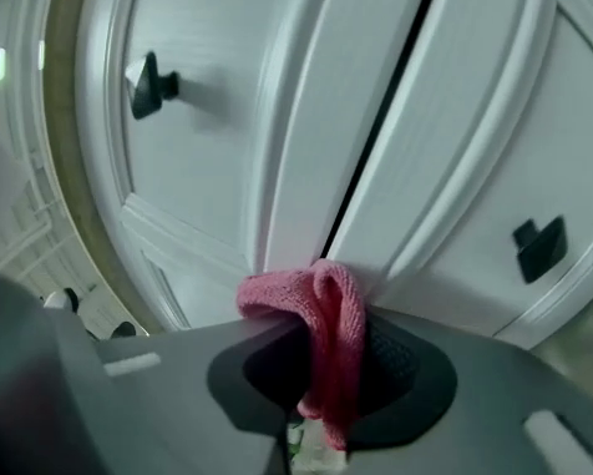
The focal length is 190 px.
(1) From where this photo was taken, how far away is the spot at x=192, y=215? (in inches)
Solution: 5.1
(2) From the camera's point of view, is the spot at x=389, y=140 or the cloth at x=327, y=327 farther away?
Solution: cloth at x=327, y=327
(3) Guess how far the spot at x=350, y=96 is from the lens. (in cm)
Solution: 5.3
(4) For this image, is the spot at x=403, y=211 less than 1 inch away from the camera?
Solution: No
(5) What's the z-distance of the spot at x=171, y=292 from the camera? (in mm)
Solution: 237
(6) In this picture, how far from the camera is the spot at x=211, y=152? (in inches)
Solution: 3.8
